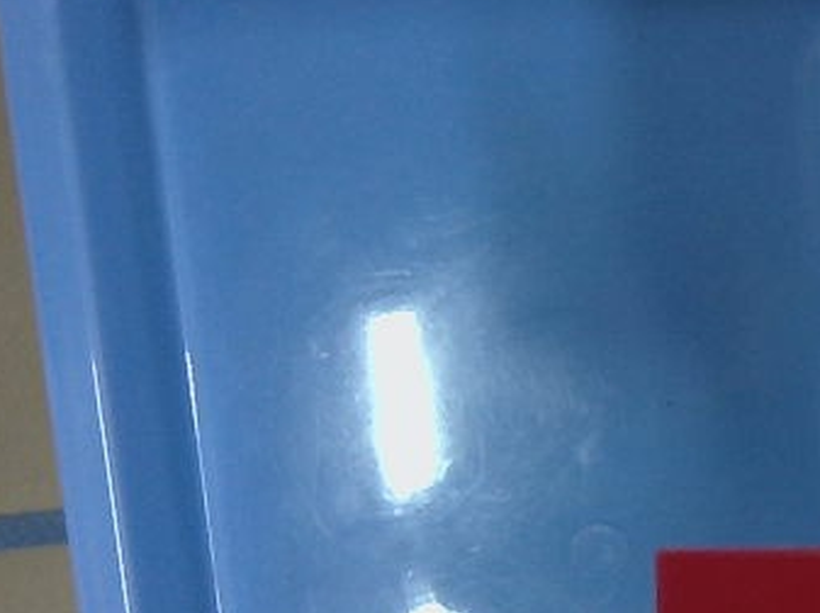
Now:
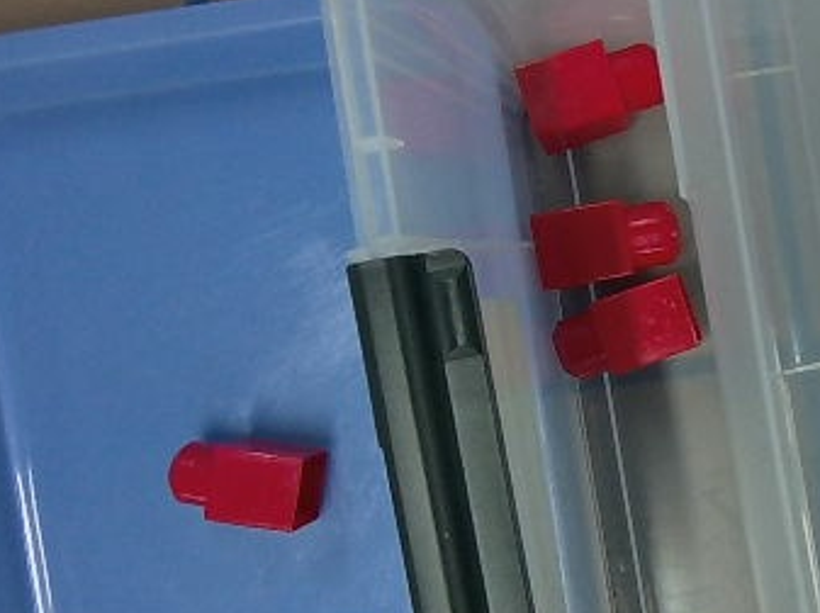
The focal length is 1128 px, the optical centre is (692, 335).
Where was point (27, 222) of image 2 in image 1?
[249, 145]
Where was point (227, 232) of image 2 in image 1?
[571, 183]
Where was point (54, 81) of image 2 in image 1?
out of view
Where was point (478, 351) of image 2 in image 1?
out of view
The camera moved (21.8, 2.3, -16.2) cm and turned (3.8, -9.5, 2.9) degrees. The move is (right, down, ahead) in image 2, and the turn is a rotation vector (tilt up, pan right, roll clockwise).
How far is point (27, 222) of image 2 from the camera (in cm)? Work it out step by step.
Same point in image 1: (249, 145)
Lens distortion: small
Without the rotation = (249, 145) rotated by (-3.8, 9.5, -2.9) degrees = (450, 245)
Parallax in x = 450 - 27 = 423 px
Pixels from centre = 450 - 692 = -242 px
Depth = (focal length × move right - pixels from centre × move ahead) / parallax = (1128 × 21.8 - (-242) × (-16.2)) / 423 = (24590.4 - 3920.4) / 423 = 20670 / 423 = 48.9 cm
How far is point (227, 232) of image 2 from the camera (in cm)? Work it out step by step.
Same point in image 1: (571, 183)
Lens distortion: small
Without the rotation = (571, 183) rotated by (-3.8, 9.5, -2.9) degrees = (753, 261)
Parallax in x = 753 - 227 = 526 px
Pixels from centre = 753 - 692 = 61 px
Depth = (focal length × move right - pixels from centre × move ahead) / parallax = (1128 × 21.8 - 61 × (-16.2)) / 526 = (24590.4 - (-988.2)) / 526 = 25578.6 / 526 = 48.6 cm
